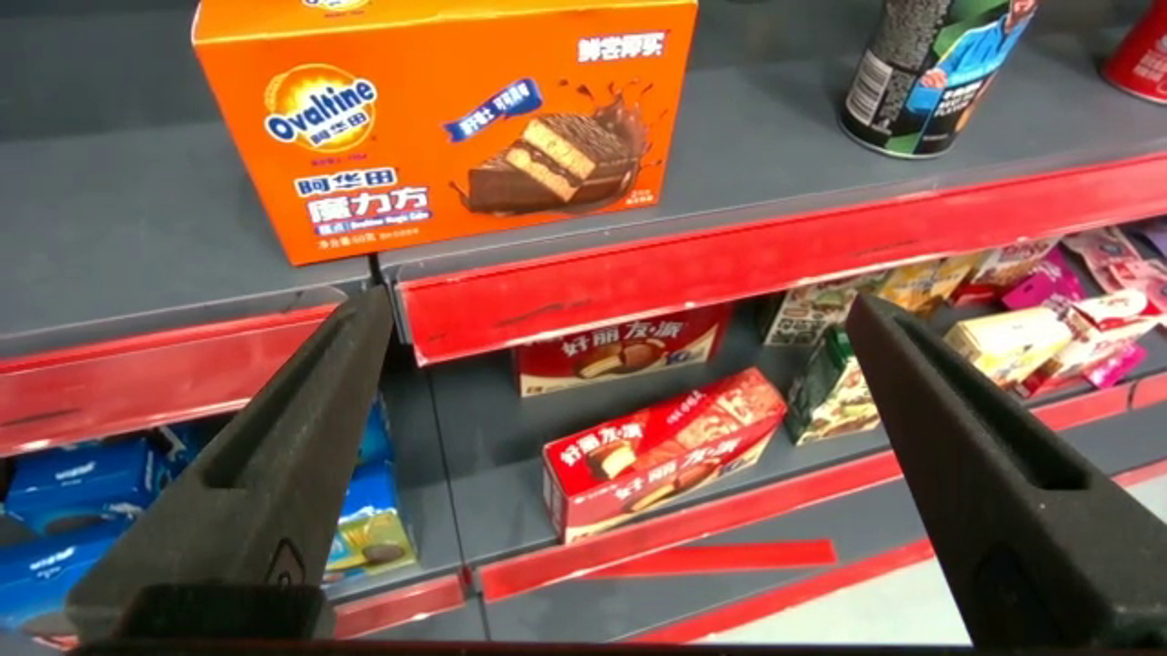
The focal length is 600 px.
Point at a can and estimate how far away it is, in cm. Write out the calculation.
Location: (941, 44)
Opposite edges: (872, 41), (987, 88)
Size in the image = √((987 − 872)² + (88 − 41)²) = 124 px
True size ≈ 6.7 cm
Depth = focal length × true size / size in the image = 600 × 6.7 / 124 = 32.4 cm
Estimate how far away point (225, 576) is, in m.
0.065
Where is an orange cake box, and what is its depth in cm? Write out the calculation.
Location: (440, 119)
Opposite edges: (230, 132), (671, 132)
Size in the image = 671 − 230 = 441 px
True size ≈ 18.0 cm
Depth = focal length × true size / size in the image = 600 × 18.0 / 441 = 24.5 cm
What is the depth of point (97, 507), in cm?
49.2
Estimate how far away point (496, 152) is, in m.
0.257
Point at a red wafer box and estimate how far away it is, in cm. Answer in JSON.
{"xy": [629, 463], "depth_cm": 55.7}
